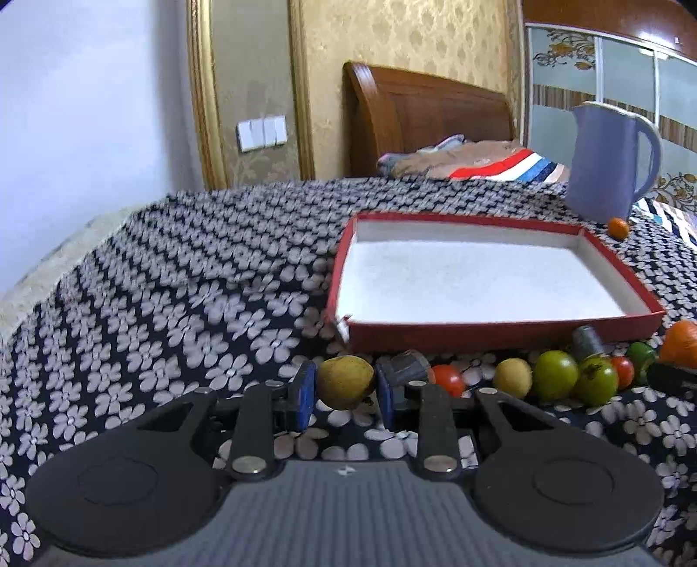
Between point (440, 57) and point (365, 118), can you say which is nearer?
point (365, 118)

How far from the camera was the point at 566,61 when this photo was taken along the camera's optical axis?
7.139 feet

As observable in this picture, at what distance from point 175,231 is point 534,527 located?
56.1 centimetres

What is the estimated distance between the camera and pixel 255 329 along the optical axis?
26.8cm

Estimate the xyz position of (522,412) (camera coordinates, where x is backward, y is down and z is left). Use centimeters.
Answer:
(-7.8, 3.4, -5.0)

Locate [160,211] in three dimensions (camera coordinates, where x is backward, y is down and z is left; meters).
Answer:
(-0.568, -0.159, 0.372)

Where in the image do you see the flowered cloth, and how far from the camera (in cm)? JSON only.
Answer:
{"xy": [153, 314], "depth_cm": 29.2}

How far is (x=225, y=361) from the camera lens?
237 millimetres

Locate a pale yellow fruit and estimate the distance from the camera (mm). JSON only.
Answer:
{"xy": [513, 377], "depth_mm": 190}

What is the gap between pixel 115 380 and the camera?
0.213 meters

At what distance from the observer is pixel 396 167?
114.9 centimetres

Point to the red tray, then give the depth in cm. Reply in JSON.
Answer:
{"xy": [501, 338], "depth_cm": 21.8}

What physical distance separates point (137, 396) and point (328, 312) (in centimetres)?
16.0

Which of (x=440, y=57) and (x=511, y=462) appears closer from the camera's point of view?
(x=511, y=462)

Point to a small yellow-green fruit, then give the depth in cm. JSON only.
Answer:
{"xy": [345, 382], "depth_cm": 13.7}

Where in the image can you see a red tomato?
[449,380]

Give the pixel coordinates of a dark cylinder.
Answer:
[407,367]

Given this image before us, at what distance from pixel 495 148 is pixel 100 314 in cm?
185.1

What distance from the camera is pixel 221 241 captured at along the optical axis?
1.423 feet

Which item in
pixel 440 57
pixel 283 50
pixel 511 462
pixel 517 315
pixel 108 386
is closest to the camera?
pixel 511 462

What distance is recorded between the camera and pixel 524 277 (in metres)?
0.314

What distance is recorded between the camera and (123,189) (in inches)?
29.95

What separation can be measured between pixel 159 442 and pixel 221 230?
0.455 m
